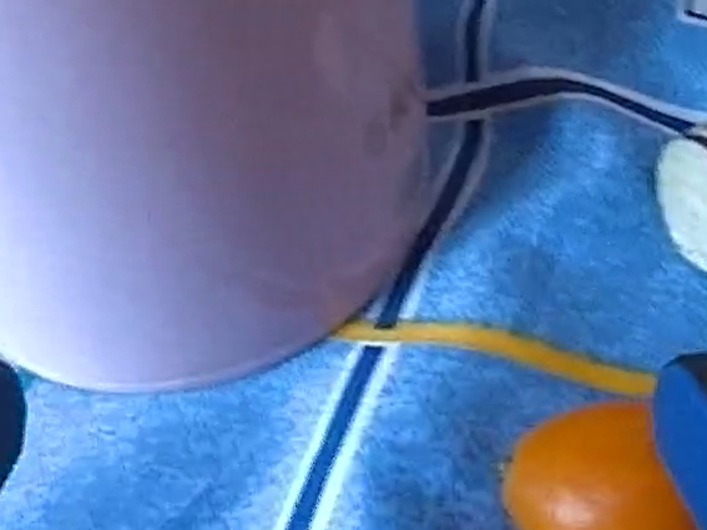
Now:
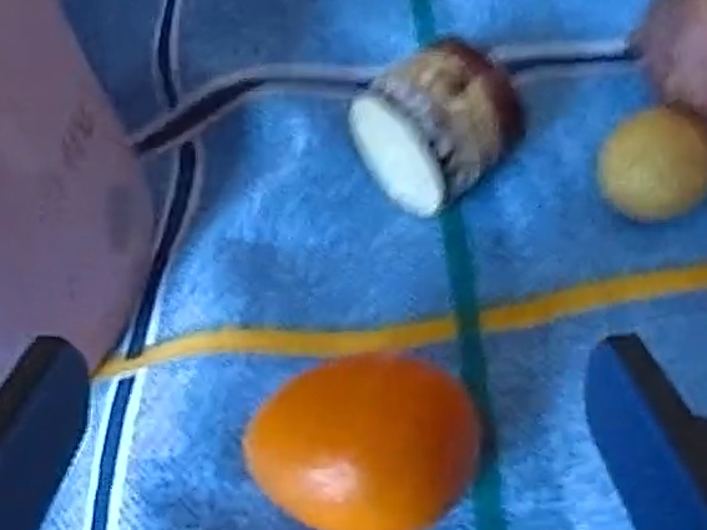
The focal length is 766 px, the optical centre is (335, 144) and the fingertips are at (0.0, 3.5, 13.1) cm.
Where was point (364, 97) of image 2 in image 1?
[686, 140]
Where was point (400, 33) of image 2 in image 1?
out of view
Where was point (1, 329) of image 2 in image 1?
[277, 263]
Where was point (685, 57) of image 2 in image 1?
out of view
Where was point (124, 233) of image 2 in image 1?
[409, 198]
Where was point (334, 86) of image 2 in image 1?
[642, 113]
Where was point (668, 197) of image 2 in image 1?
out of view
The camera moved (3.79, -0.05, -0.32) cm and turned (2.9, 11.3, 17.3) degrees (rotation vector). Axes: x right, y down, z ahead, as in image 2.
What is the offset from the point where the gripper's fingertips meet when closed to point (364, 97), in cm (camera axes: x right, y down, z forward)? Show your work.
Same point in image 1: (686, 140)
Lens distortion: too large to triangulate
Depth by eye: about 17.1 cm
Right of the camera = (x - centre x) * depth / focal length = (364 - 335) * 17.1 / 766 = 0.6 cm
Down from the camera = (y - centre y) * depth / focal length = (97 - 144) * 17.1 / 766 = -1.0 cm
Offset = (right, down, depth) - fingertips = (0.6, -1.0, 17.1) - (0.0, 3.5, 13.1) = (0.6, -4.5, 4.0) cm
Would closing now pinch that exact spot? no
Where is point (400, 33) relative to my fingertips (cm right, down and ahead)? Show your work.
Same point in image 1: out of view, so can't triangulate
Depth by eye: about 21.4 cm
Right of the camera = (x - centre x) * depth / focal length = (400 - 335) * 21.4 / 766 = 1.8 cm
Down from the camera = (y - centre y) * depth / focal length = (33 - 144) * 21.4 / 766 = -3.1 cm
Offset = (right, down, depth) - fingertips = (1.8, -3.1, 21.4) - (0.0, 3.5, 13.1) = (1.8, -6.6, 8.3) cm
Would closing now pinch that exact spot? no
